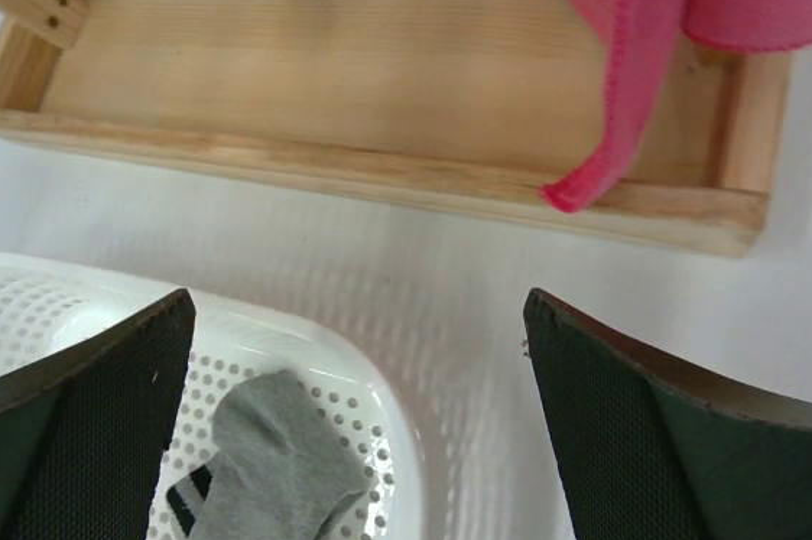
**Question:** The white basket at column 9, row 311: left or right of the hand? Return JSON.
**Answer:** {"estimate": "left"}

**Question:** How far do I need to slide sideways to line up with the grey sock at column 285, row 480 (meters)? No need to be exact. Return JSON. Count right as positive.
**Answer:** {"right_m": -0.04}

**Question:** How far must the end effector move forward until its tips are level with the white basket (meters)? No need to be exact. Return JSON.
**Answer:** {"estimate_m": 0.13}

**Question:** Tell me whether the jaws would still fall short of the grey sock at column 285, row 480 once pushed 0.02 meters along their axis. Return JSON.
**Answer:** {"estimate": false}

